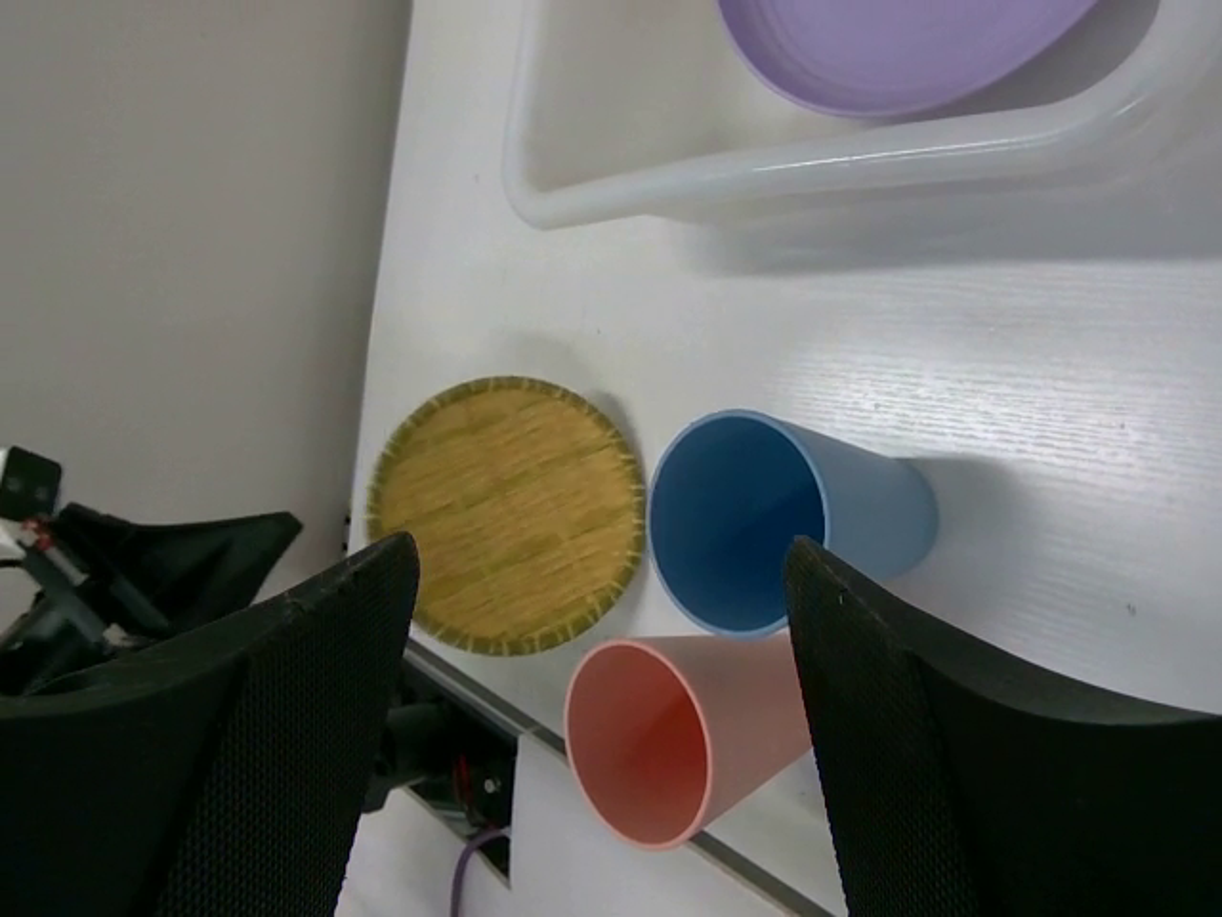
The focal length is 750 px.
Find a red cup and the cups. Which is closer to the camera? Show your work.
Red cup: at (688, 746), depth: about 37.5 cm
Cups: at (716, 526), depth: about 33.1 cm
Depths: 33.1 < 37.5
Closer: cups
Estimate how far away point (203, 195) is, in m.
0.692
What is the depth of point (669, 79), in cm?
44.1
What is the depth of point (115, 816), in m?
0.063
